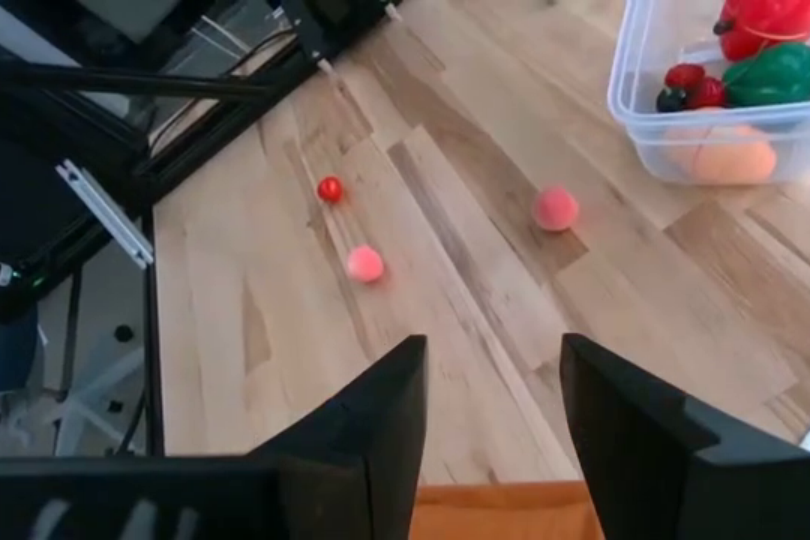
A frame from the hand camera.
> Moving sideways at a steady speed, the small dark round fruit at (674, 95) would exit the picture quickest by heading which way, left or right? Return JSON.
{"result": "right"}
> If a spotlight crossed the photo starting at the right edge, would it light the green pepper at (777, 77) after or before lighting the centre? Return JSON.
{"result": "before"}
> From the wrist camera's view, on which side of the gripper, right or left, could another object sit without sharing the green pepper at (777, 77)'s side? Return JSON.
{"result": "left"}
